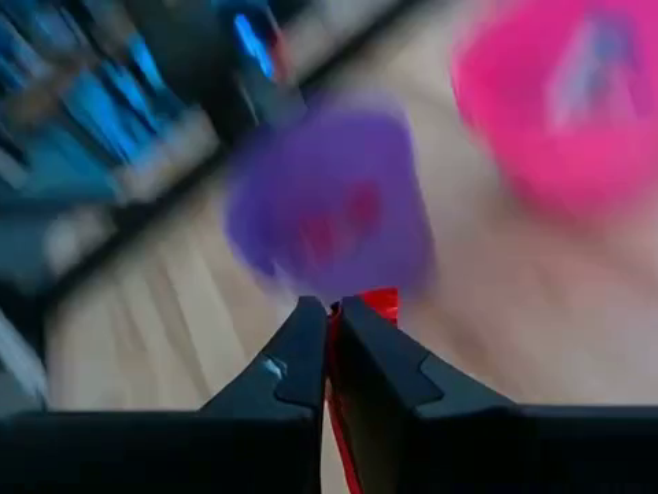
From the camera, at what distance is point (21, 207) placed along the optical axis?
1.612 feet

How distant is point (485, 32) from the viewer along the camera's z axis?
32.6cm

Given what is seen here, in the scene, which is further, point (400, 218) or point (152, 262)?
point (152, 262)

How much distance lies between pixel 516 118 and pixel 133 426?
26.3 cm

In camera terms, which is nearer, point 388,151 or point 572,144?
point 572,144

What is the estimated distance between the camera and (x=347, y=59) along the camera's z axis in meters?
0.558

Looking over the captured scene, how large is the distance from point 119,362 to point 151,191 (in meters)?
0.217

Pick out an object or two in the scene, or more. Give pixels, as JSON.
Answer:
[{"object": "red candy", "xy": [374, 303]}]

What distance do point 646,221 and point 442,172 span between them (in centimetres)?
15.3

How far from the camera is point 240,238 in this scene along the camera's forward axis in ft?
1.046

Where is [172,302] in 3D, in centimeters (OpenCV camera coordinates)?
(-16.8, 5.9, 46.4)

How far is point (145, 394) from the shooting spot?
408mm

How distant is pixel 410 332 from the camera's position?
332 mm

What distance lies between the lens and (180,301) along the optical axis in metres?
0.459

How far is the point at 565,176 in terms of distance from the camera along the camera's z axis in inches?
11.44

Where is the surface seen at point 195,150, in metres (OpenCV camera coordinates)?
(-0.178, -0.129, 0.579)

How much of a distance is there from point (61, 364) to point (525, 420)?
0.569 m

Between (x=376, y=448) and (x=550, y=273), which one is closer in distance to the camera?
(x=376, y=448)
